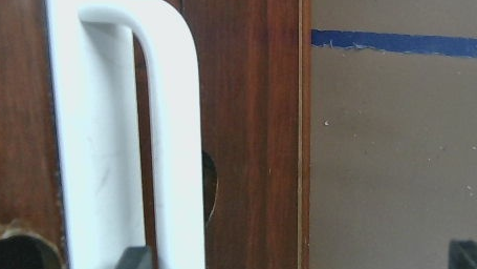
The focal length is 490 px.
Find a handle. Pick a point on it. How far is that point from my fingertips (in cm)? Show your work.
Where the fingertips would meet: pixel (297, 252), depth ≈ 16.0 cm
Handle: pixel (94, 14), depth ≈ 13.3 cm
Forward = object depth - fingertip depth = 13.3 - 16.0 = -2.7 cm
Right of the fingertips ≈ -5.7 cm
Down from the fingertips ≈ -7.5 cm
Total distance = √(forward² + right² + down²) = √((-2.7)² + (-5.7)² + (-7.5)²) = 9.8 cm
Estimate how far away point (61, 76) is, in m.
0.14
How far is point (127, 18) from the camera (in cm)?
12.7
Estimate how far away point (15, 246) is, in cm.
13.2
